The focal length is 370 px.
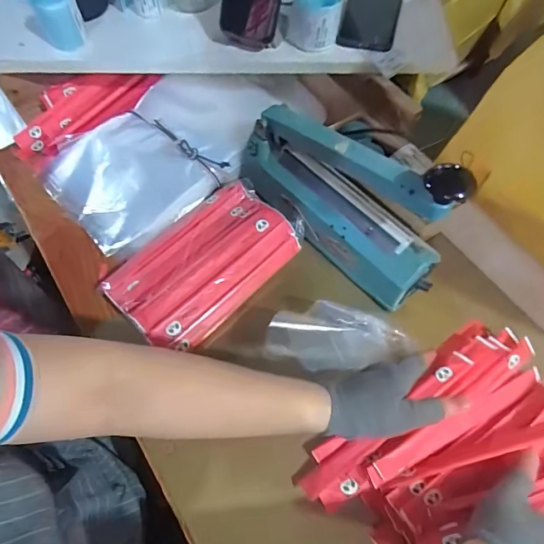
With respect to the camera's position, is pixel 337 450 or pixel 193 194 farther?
pixel 193 194

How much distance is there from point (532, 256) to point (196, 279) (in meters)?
0.41

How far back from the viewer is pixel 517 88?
1.303 ft

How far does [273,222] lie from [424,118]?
127.8 centimetres

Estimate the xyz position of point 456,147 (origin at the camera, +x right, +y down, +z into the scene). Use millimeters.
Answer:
(239, -160, 515)

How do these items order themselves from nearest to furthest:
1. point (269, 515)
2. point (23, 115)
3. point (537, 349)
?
1. point (269, 515)
2. point (537, 349)
3. point (23, 115)

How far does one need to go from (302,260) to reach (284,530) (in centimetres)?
33.2

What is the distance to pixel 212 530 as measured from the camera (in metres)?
0.39

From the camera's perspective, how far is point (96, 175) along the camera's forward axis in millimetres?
535

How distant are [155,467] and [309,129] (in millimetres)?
446

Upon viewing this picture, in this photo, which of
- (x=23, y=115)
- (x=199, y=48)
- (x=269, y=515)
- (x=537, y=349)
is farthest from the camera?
(x=23, y=115)

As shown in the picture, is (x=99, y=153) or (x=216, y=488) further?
(x=99, y=153)

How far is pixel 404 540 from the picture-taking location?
14.54 inches

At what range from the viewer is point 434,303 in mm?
543

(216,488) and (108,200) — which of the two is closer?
(216,488)

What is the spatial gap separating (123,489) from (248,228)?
1.155 ft

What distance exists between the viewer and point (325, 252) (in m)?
0.52

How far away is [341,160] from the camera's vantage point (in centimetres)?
41.7

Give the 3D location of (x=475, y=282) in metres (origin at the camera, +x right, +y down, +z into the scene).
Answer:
(0.274, 0.017, 0.521)

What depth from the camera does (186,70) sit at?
555mm

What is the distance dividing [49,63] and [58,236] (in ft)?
0.79

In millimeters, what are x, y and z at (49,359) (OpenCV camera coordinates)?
(-158, 63, 253)

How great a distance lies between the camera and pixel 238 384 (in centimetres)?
31.5
